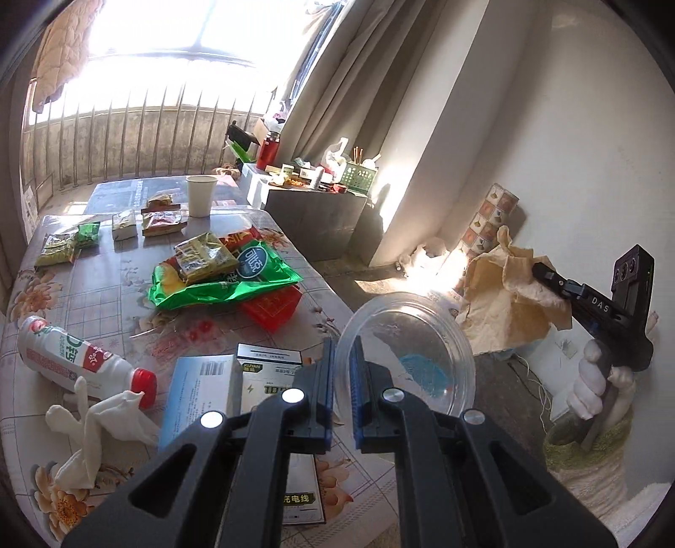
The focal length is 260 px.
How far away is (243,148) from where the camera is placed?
1.390 meters

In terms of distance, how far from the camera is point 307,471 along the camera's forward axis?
19.8cm

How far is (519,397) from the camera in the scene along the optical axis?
3.571ft

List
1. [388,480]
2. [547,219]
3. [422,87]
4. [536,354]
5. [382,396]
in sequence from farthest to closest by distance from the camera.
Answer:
[536,354] > [547,219] > [422,87] > [388,480] > [382,396]

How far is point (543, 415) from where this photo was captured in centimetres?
102.1

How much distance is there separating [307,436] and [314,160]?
1438mm

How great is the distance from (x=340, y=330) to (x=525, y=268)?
277mm

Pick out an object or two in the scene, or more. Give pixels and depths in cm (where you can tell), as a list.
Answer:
- paper cup [201,196]: 49.1 cm
- floral table [101,286]
- white glove [101,426]
- clear plastic bowl [414,350]

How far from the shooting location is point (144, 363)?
0.238 metres

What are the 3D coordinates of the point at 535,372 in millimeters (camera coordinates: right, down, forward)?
(1319, 582, 1290)

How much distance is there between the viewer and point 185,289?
0.937ft

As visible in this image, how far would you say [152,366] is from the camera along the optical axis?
0.791ft

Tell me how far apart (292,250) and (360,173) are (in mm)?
879

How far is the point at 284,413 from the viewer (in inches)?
2.69

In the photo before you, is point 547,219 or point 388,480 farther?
point 547,219

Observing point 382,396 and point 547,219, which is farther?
point 547,219

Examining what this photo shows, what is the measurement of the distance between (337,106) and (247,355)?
51.26 inches

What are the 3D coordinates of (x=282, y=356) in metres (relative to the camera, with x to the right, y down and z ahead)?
(-0.067, 0.087, 0.302)
